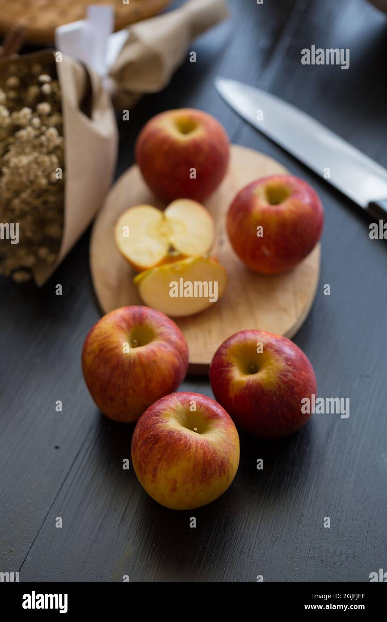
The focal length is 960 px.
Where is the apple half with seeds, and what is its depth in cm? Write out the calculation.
Pixel: (164, 234)
Endpoints: (115, 241), (212, 225)
Size in the image = √((212 - 115)² + (241 - 225)²) = 98 px
True size ≈ 7.6 cm
Depth = focal length × true size / size in the image = 960 × 7.6 / 98 = 74.4 cm
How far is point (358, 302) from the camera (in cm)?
73.4
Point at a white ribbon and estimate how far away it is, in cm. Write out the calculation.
Pixel: (92, 40)
Endpoints: (59, 26), (120, 51)
Size in the image = √((120 - 59)² + (51 - 26)²) = 66 px
True size ≈ 5.7 cm
Depth = focal length × true size / size in the image = 960 × 5.7 / 66 = 82.9 cm
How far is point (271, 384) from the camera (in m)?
0.627
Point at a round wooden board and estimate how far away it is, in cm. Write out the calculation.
Pixel: (243, 283)
Endpoints: (97, 219), (308, 309)
Size in the image = √((308 - 97)² + (309 - 219)²) = 229 px
True size ≈ 17.7 cm
Depth = focal length × true size / size in the image = 960 × 17.7 / 229 = 74.2 cm
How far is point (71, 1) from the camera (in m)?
0.910
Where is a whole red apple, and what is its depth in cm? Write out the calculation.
Pixel: (133, 360)
Endpoints: (102, 411), (162, 313)
Size in the image = √((162 - 102)² + (411 - 313)²) = 115 px
True size ≈ 7.8 cm
Depth = focal length × true size / size in the image = 960 × 7.8 / 115 = 65.1 cm
